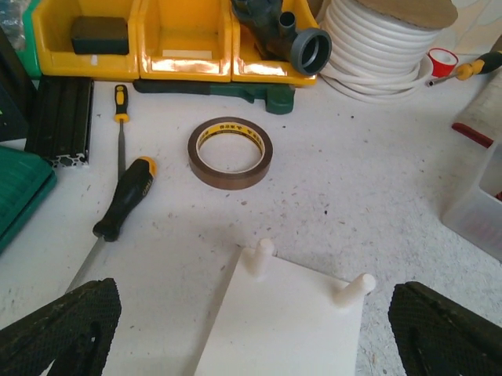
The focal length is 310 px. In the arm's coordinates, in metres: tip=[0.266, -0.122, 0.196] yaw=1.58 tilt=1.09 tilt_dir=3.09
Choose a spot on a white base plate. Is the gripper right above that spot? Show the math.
White base plate: pixel (279, 325)
Spot straight below the gripper: (233, 370)
Error right in the picture ≈ 0.038 m
Error up in the picture ≈ 0.035 m
Picture right, in the arm's axes = (cos(yaw), sin(yaw)) = (cos(1.58), sin(1.58)) = (-0.009, 1.000)
Picture up, in the arm's axes = (-sin(yaw), cos(yaw)) = (-1.000, -0.009)
Move = error right × picture right + error up × picture up = 0.038 × (-0.009, 1.000) + 0.035 × (-1.000, -0.009) = (-0.035, 0.038) m
Goal = tip + move = (0.266, -0.122) + (-0.035, 0.038) = (0.231, -0.084) m
Length of the move = √((-0.035)² + 0.038²) = 0.052 m
Lined up (within 0.02 m)? 0.052 ≥ 0.02, so no
